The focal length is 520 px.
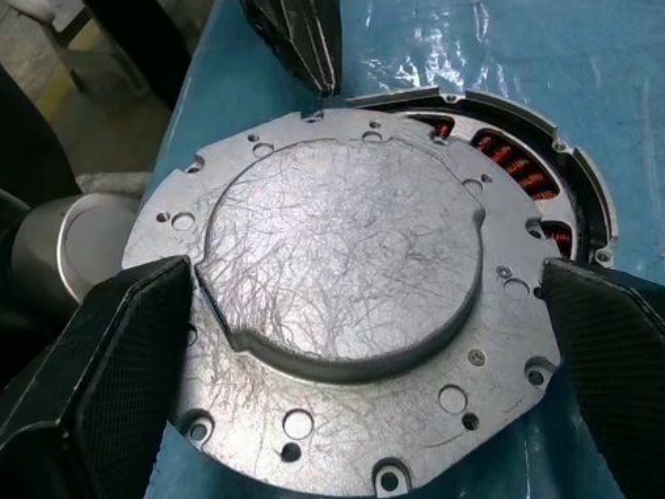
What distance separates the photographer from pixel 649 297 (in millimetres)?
77

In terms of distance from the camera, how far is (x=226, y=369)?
0.093 metres

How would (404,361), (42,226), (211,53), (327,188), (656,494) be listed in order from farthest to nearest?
(42,226) > (211,53) > (327,188) > (404,361) > (656,494)

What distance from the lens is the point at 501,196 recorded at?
0.120m

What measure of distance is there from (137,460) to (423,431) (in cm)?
4.5

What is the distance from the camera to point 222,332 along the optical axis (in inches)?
3.82

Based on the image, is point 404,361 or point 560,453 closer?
point 404,361

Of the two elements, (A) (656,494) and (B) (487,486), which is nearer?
(A) (656,494)

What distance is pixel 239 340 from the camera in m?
0.094

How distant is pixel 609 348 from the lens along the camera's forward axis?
8.1 cm

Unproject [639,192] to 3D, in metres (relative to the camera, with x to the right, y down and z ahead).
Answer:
(0.092, -0.017, 0.159)

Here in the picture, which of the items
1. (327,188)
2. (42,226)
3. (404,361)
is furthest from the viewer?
(42,226)

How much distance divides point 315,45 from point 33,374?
0.479 ft

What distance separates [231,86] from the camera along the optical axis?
22.5cm

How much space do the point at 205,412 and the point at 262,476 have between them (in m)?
0.014

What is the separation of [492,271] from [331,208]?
3.5 centimetres

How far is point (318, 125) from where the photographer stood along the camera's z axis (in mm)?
132

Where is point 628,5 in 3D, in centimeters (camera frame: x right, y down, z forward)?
(11.8, -9.7, 20.8)

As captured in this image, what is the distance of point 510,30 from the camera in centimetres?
21.5

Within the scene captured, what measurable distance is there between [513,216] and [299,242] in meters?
0.048

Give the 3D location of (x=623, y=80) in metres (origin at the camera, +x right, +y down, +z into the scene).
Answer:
(0.102, -0.059, 0.184)

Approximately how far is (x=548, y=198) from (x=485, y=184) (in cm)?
2.9

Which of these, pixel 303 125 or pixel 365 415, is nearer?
pixel 365 415
